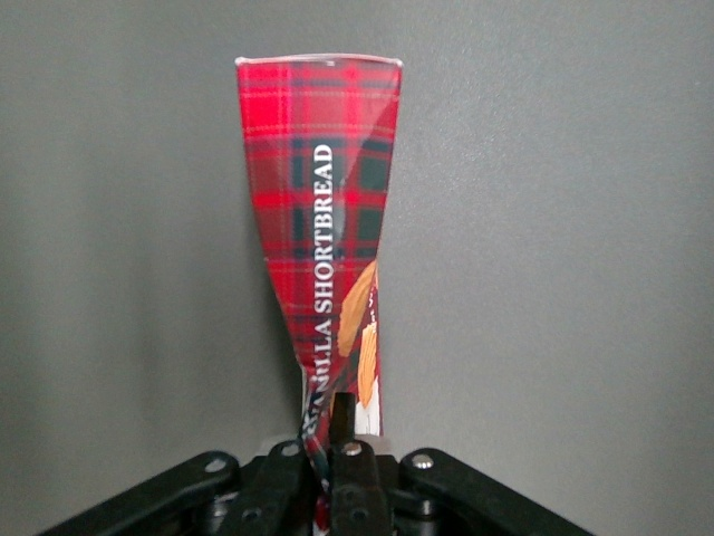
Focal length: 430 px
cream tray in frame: No
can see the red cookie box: Yes
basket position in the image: Basket not visible
